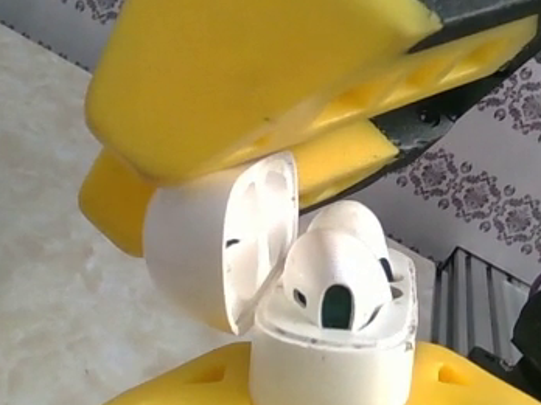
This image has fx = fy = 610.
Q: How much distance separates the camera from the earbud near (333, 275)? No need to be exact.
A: 0.07 meters
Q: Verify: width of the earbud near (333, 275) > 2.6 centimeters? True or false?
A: False
